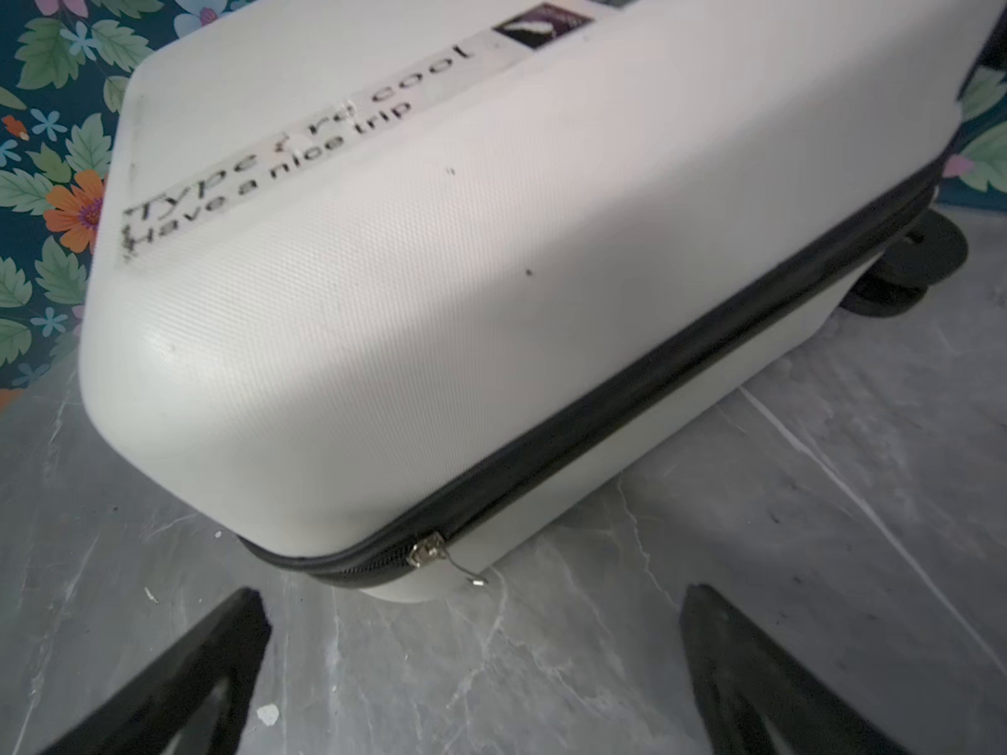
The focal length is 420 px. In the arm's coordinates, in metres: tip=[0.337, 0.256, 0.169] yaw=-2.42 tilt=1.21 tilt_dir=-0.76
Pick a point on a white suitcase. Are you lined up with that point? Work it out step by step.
White suitcase: pixel (470, 231)
Where the gripper would land if it went straight down: (539, 691)
Gap right in the picture ≈ 0.013 m (measured parallel to the ground, though from here the point appears left of the landing spot)
Gap up in the picture ≈ 0.066 m
Picture right, in the arm's axes = (cos(yaw), sin(yaw)) = (cos(-2.42), sin(-2.42)) = (-0.751, -0.661)
Picture up, in the arm's axes = (-sin(yaw), cos(yaw)) = (0.661, -0.751)
Move = gap right · picture right + gap up · picture up = 0.013 · (-0.751, -0.661) + 0.066 · (0.661, -0.751) = (0.034, -0.058) m
New position = tip + move = (0.337, 0.256) + (0.034, -0.058) = (0.371, 0.198) m
Length of the move = √(0.034² + (-0.058)²) = 0.067 m
Lined up (within 0.02 m)? 0.067 ≥ 0.02, so no
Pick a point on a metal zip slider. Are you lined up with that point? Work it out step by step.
Metal zip slider: pixel (428, 548)
Where the gripper would land if it went straight down: (539, 691)
Gap right in the picture ≈ -0.025 m
Gap up in the picture ≈ 0.030 m
Picture right, in the arm's axes = (cos(yaw), sin(yaw)) = (cos(-2.42), sin(-2.42)) = (-0.751, -0.661)
Picture up, in the arm's axes = (-sin(yaw), cos(yaw)) = (0.661, -0.751)
Move = gap right · picture right + gap up · picture up = -0.025 · (-0.751, -0.661) + 0.030 · (0.661, -0.751) = (0.039, -0.006) m
New position = tip + move = (0.337, 0.256) + (0.039, -0.006) = (0.376, 0.250) m
Length of the move = √(0.039² + (-0.006)²) = 0.039 m
Lined up (within 0.02 m)? 0.039 ≥ 0.02, so no
